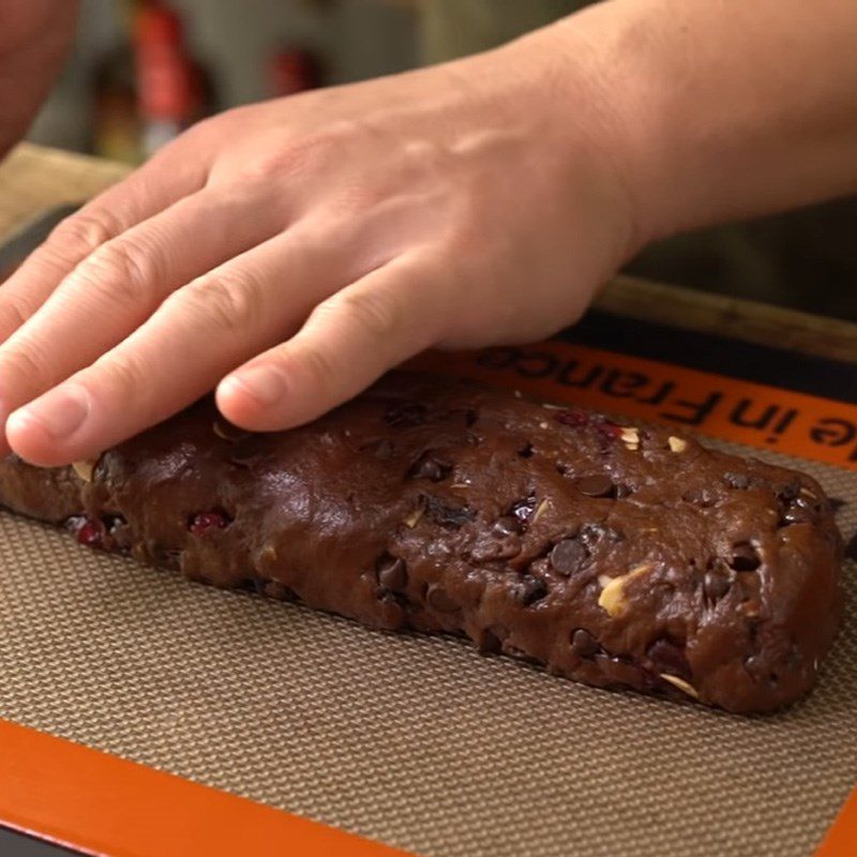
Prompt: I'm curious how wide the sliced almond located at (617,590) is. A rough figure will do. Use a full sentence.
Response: A gripper closing on the sliced almond located at (617,590) needs an opening of about 7 millimeters.

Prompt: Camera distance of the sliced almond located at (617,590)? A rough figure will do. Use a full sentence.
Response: The picture puts the sliced almond located at (617,590) at a depth of 473 millimeters.

